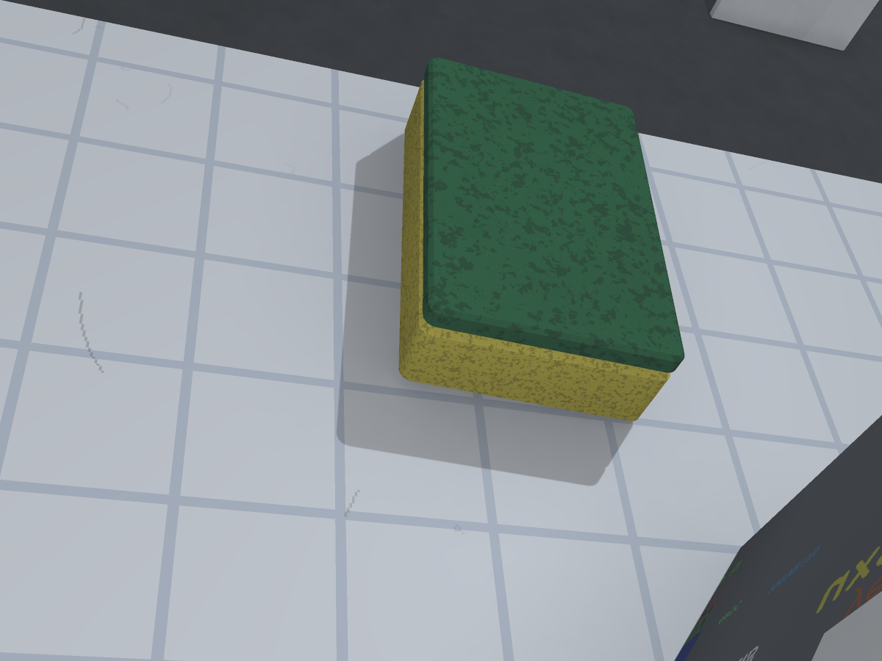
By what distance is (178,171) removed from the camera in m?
0.254

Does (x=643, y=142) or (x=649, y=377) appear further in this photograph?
(x=643, y=142)

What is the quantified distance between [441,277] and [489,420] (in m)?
0.036

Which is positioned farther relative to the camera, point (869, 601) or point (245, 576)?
point (245, 576)

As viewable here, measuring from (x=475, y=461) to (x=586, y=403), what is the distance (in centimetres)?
3.2

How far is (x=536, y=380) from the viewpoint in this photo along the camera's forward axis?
0.231 meters

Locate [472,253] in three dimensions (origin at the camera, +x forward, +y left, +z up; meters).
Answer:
(0.228, -0.007, 0.017)

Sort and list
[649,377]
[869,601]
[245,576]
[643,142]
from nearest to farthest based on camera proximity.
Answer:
[869,601] < [245,576] < [649,377] < [643,142]

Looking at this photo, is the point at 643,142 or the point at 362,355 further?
the point at 643,142

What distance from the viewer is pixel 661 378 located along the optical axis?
0.231m

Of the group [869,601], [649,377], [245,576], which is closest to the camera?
[869,601]

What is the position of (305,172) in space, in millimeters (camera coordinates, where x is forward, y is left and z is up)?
(268, 35, 41)

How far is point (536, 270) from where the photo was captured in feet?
0.756

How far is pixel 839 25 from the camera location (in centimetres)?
180.3

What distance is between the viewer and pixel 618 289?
0.235m

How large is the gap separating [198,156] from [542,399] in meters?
0.106

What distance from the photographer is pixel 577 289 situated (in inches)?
9.07

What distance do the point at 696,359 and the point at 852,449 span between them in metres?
0.075

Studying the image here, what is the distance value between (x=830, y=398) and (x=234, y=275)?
15.8 cm

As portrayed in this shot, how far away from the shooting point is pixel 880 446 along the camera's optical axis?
0.574ft

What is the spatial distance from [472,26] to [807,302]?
1.312 metres

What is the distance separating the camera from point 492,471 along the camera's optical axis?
8.83 inches

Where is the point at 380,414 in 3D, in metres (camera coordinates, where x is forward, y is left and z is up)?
(0.225, 0.013, -0.018)
